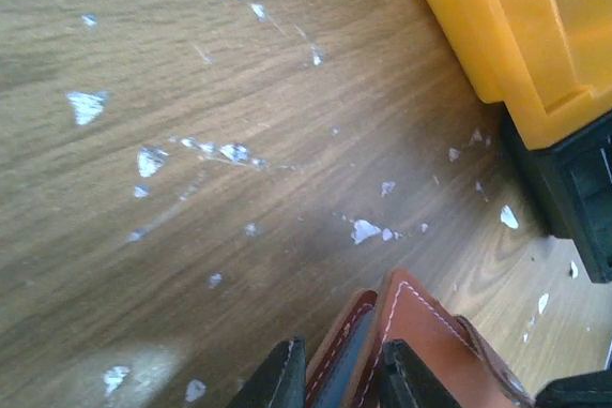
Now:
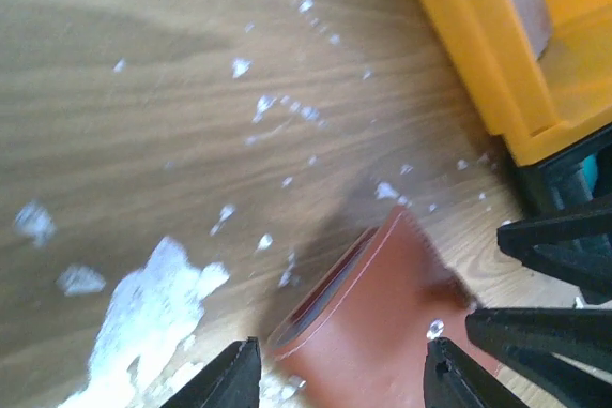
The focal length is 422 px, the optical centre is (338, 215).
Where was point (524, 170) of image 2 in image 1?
[536, 154]
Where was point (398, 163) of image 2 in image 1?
[377, 181]
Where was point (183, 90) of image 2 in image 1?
out of view
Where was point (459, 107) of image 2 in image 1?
[444, 74]
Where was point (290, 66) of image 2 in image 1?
[189, 77]
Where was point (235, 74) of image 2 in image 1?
[83, 120]
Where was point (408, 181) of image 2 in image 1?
[392, 202]
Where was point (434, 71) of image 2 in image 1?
[409, 29]
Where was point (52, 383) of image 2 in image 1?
out of view
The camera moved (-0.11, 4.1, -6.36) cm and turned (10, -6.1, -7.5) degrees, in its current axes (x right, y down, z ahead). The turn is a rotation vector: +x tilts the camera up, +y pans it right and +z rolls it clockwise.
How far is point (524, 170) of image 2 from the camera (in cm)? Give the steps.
Match in image 1: (536, 154)
Lens distortion: small
With the camera's turn undone = (536, 154) rotated by (-10, 6.1, 7.5) degrees = (595, 257)
Parallax in y = 257 − 170 = 87 px
Pixels from centre = 257 − 215 = 42 px
Depth = (focal length × move down − pixels from centre × move ahead) ÷ parallax = (422 × 4.1 − 42 × (-6.36)) ÷ 87 = (1730.2 − (-267.12)) ÷ 87 = 1997.32 ÷ 87 = 23.0 cm
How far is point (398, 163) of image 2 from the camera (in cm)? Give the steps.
Match in image 1: (377, 181)
Lens distortion: small
With the camera's turn undone = (377, 181) rotated by (-10, 6.1, 7.5) degrees = (422, 263)
Parallax in y = 263 − 163 = 100 px
Pixels from centre = 263 − 215 = 48 px
Depth = (focal length × move down − pixels from centre × move ahead) ÷ parallax = (422 × 4.1 − 48 × (-6.36)) ÷ 100 = (1730.2 − (-305.28)) ÷ 100 = 2035.48 ÷ 100 = 20.4 cm
